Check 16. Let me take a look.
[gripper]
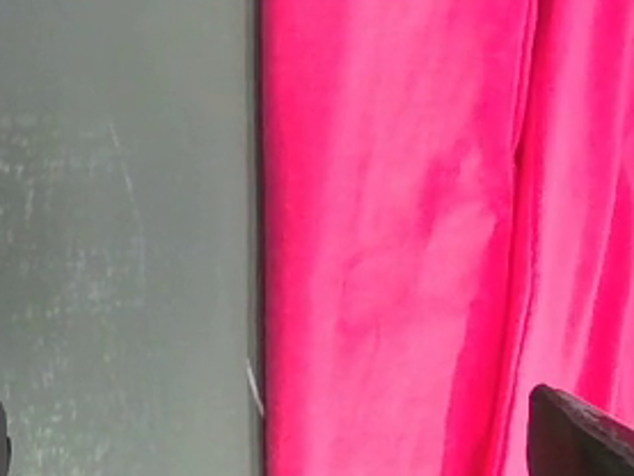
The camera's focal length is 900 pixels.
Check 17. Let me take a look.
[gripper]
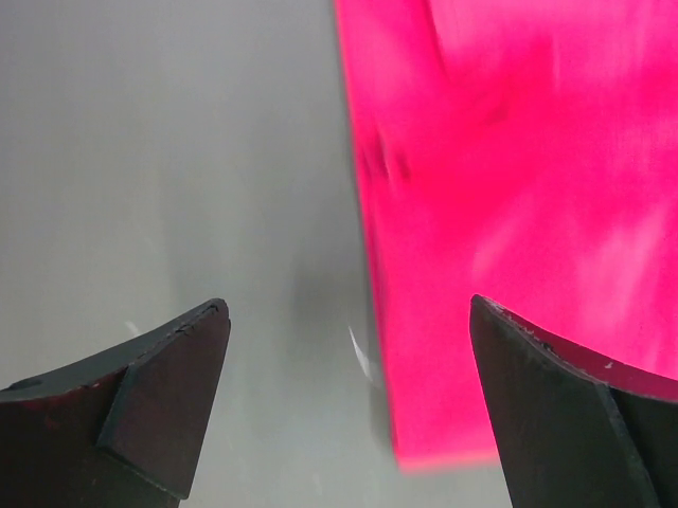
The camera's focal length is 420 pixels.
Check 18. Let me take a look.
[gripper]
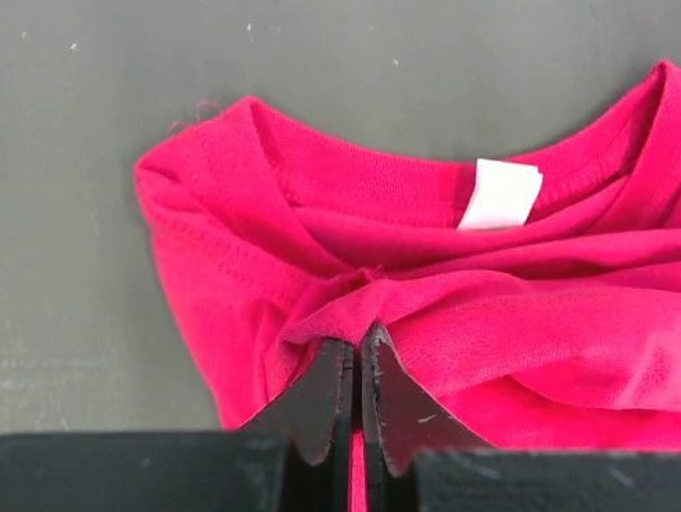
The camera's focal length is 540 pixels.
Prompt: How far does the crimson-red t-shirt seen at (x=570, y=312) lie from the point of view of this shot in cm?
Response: 15.4

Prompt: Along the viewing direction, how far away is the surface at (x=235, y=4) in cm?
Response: 19.2

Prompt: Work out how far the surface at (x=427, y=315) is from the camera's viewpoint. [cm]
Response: 15.5

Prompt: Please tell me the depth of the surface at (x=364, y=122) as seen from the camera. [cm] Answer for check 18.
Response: 20.3

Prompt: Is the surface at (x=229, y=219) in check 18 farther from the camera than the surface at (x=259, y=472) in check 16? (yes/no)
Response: No

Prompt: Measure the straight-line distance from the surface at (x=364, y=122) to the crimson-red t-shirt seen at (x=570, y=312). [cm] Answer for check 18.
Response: 10.0

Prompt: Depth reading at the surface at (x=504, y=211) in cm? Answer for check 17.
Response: 21.9

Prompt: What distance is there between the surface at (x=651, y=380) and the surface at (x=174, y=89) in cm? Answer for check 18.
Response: 17.8

